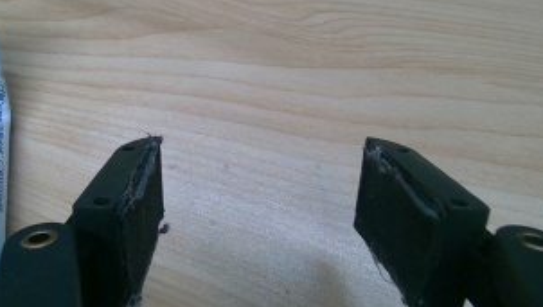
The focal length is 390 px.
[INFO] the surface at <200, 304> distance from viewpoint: 4.6 inches
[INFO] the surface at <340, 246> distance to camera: 5.1 inches
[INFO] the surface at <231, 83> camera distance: 6.5 inches
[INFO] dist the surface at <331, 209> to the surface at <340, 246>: 0.5 inches
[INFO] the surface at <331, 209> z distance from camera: 5.4 inches
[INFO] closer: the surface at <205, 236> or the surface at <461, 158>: the surface at <205, 236>
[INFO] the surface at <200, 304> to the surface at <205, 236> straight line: 0.9 inches
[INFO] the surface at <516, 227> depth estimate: 2.9 inches
